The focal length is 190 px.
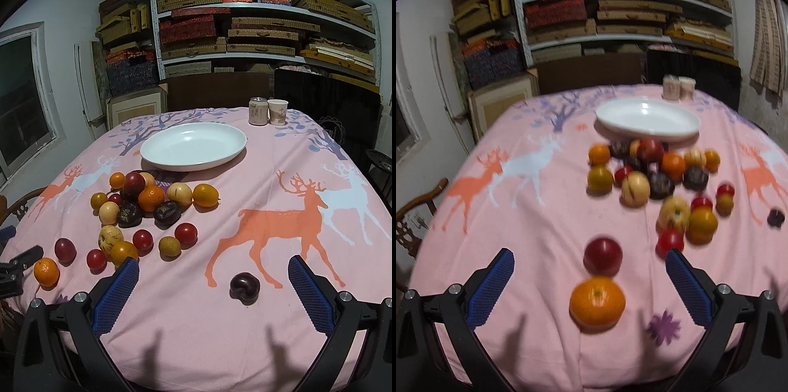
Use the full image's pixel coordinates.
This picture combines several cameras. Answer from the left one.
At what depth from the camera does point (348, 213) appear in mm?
228

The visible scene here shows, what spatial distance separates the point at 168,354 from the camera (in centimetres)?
13.3

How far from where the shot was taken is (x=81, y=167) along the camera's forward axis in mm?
491

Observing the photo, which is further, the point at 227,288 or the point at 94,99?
the point at 94,99

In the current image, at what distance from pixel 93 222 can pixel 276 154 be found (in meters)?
0.417

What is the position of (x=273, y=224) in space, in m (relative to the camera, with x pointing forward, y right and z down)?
(0.251, 0.112, 0.041)

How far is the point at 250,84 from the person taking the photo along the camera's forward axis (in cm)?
121.6

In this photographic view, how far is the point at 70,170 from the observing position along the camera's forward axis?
48.2cm

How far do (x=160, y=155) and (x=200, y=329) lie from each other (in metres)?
0.386

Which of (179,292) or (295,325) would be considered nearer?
(295,325)

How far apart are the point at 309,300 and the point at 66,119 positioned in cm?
175.6

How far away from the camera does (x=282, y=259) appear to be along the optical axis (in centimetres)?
20.4

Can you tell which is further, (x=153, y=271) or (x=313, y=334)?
(x=153, y=271)

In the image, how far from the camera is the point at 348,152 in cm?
116.5

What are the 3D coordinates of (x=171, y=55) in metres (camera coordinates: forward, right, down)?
(1.200, -0.232, -1.154)

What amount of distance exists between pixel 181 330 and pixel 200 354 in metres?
0.033

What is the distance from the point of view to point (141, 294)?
0.188 meters
